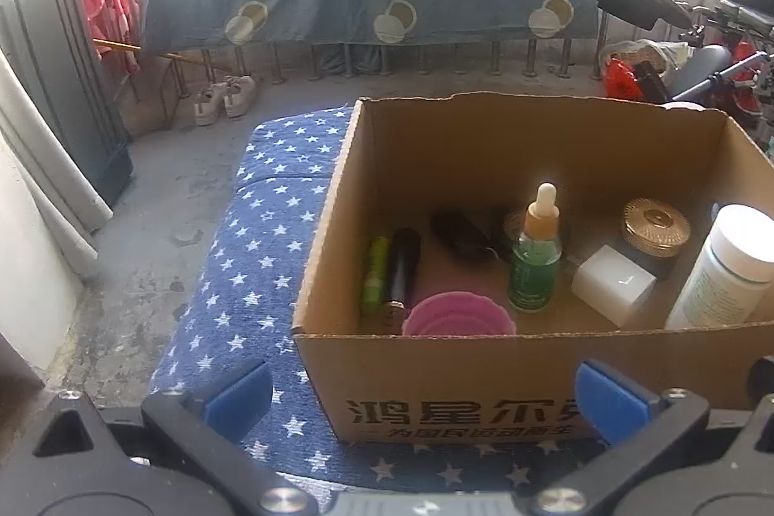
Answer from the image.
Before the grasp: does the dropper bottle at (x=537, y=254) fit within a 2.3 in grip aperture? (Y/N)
Y.

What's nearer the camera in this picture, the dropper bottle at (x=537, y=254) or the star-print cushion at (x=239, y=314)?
The dropper bottle.

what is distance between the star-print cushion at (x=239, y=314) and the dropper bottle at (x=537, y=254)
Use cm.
23.3 cm.

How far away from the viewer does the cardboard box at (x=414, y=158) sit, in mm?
385 mm.

